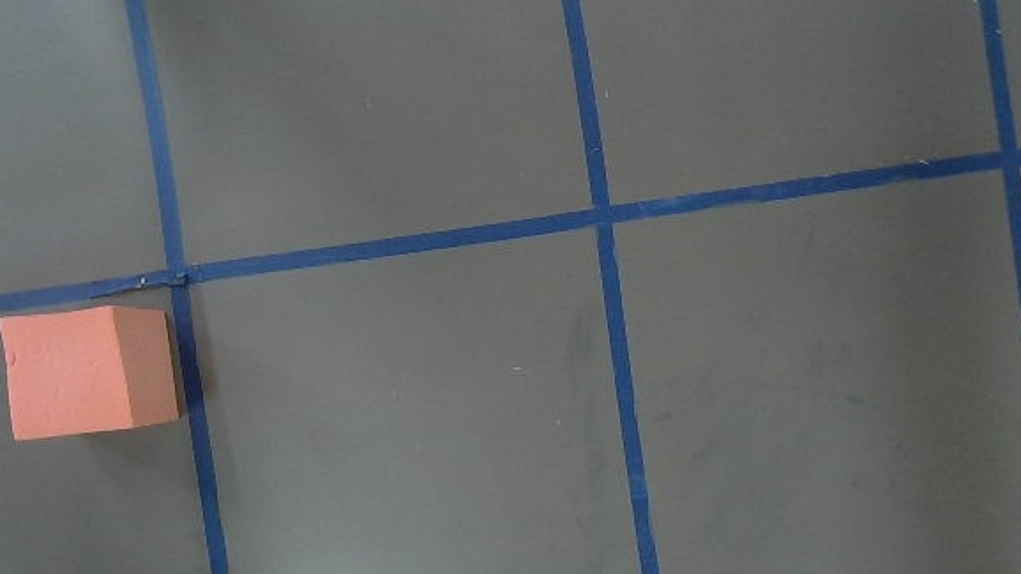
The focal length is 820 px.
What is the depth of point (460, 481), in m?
0.47
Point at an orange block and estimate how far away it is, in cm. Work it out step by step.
Position in the image: (92, 368)
Edges: (83, 312), (96, 429)
Apparent size = √((96 - 83)² + (429 - 312)²) = 118 px
Actual size ≈ 5.9 cm
Depth = focal length × actual size / apparent size = 820 × 5.9 / 118 = 41.0 cm
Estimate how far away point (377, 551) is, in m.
0.47
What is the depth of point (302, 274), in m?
0.46
